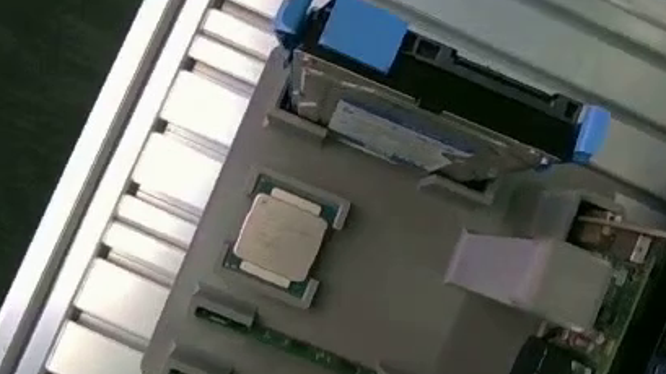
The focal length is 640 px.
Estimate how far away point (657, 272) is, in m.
0.365
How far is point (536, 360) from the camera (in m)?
0.325
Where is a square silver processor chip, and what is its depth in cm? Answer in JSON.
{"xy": [284, 231], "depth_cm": 35.2}
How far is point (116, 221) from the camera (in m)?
0.373
